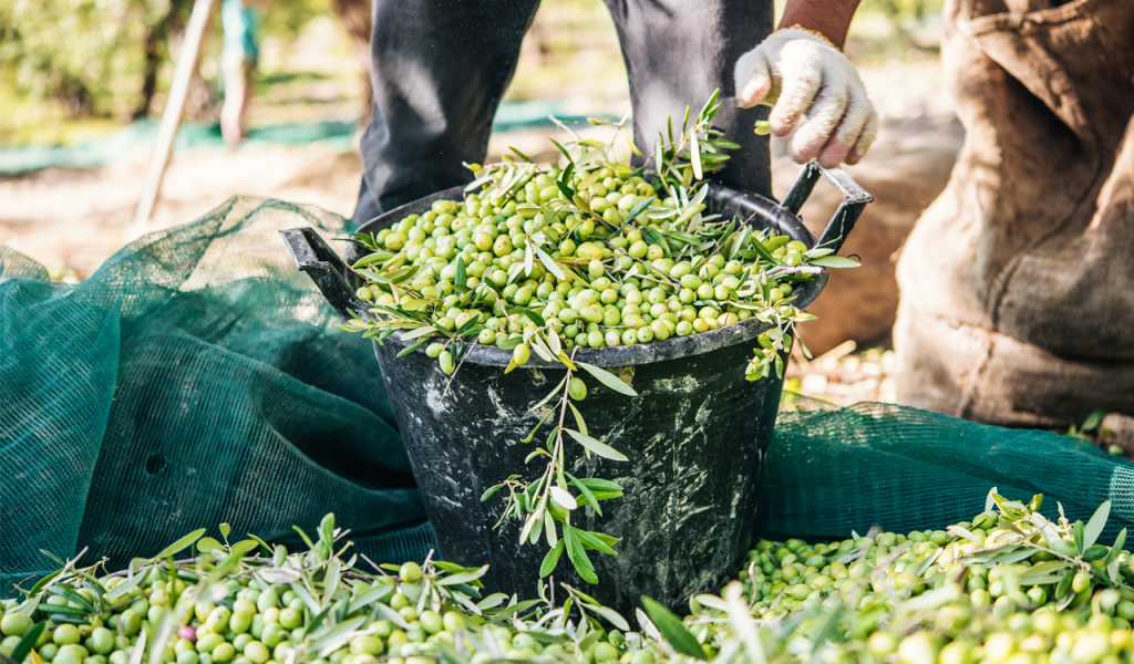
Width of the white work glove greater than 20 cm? no
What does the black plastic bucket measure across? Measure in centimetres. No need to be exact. 38 cm
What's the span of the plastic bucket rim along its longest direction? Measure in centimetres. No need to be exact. 36 cm
